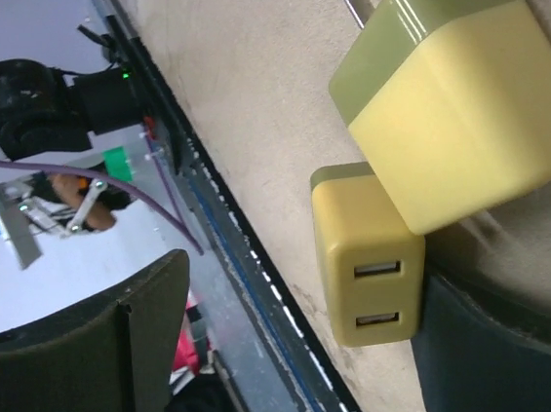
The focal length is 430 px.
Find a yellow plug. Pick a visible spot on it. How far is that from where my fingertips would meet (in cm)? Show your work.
Where the fingertips would meet: pixel (294, 254), depth: about 15.0 cm
Yellow plug: pixel (370, 250), depth: about 10.4 cm
Forward = object depth - fingertip depth = 10.4 - 15.0 = -4.6 cm
Right of the fingertips: about 1.9 cm
Down from the fingertips: about -0.6 cm
Total distance = sqrt(forward^2 + right^2 + down^2) = sqrt((-4.6)^2 + 1.9^2 + (-0.6)^2) = 5.0 cm
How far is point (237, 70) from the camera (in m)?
0.23
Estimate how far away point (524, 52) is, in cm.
7.1
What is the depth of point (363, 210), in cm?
10.9
